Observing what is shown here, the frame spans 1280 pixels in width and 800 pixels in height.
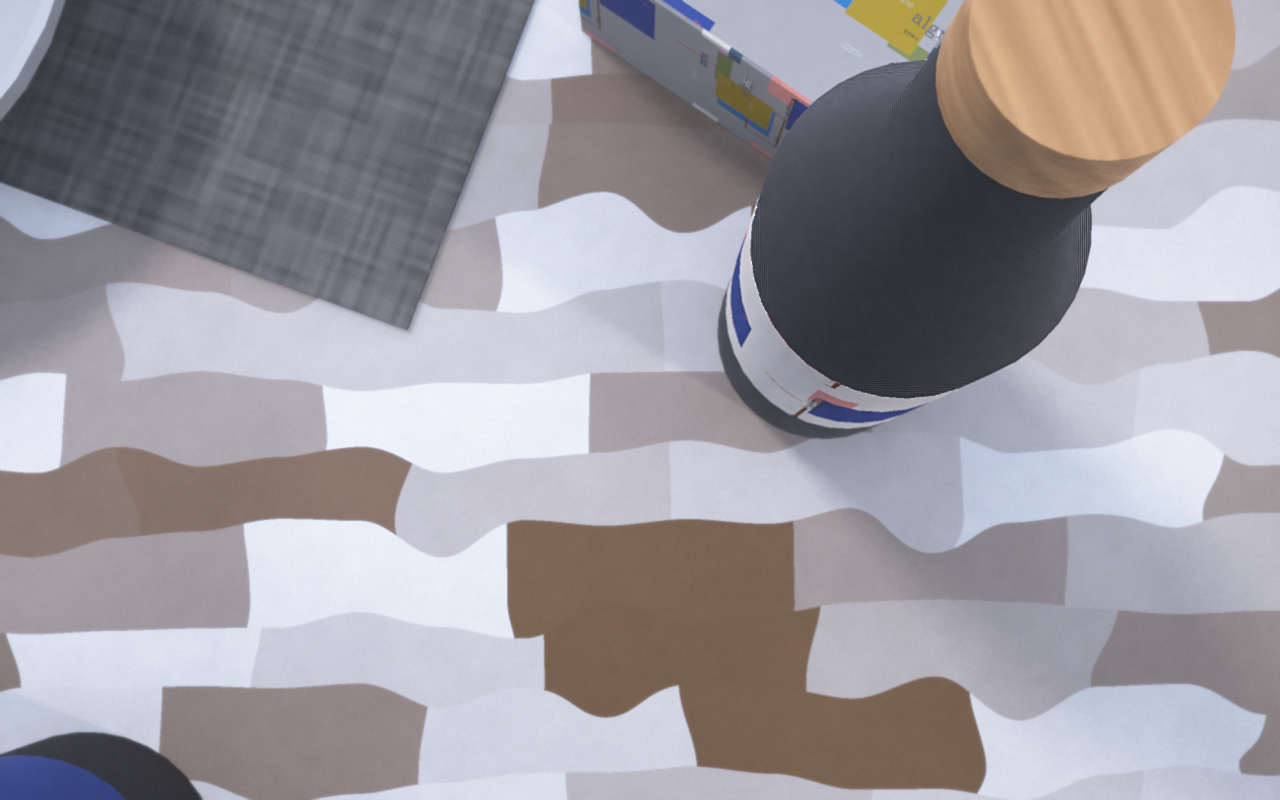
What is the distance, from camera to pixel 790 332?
0.834 feet

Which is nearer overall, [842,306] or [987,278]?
[987,278]

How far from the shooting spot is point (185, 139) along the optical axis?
1.262 feet

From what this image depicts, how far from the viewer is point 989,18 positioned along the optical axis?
15.1 cm

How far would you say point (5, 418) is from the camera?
379 mm

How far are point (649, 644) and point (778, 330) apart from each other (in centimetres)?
13.8

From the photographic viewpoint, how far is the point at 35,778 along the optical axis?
0.311 m

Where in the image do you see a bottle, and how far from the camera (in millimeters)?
(953, 203), 183 millimeters

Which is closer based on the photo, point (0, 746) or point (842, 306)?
point (842, 306)

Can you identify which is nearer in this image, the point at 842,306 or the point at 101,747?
the point at 842,306

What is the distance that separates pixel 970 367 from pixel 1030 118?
9.0 cm

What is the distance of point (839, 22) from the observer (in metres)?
0.330

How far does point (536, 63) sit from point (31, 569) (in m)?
0.201

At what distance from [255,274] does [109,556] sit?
0.088m

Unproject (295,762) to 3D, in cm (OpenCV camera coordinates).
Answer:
(-9.4, 9.9, 37.0)

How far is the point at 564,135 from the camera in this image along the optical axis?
1.269 ft

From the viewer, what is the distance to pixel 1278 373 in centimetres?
38.0

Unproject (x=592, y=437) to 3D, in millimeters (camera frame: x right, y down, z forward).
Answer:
(-13, 11, 378)
